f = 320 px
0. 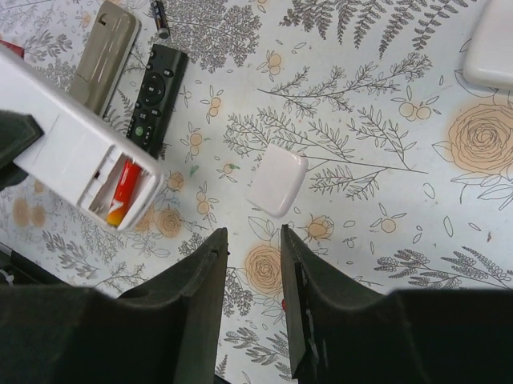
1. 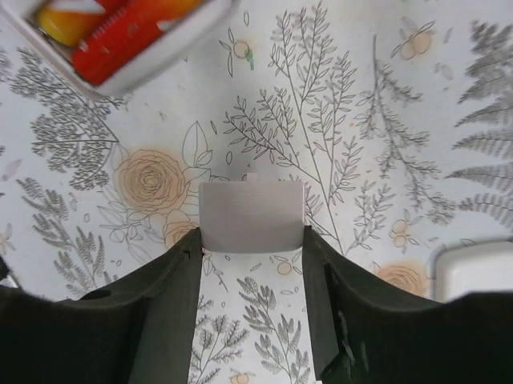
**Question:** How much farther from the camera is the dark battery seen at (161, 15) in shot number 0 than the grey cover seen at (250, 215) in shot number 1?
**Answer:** 13.9 centimetres

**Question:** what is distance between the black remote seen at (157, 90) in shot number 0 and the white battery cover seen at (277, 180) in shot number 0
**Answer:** 14.0 centimetres

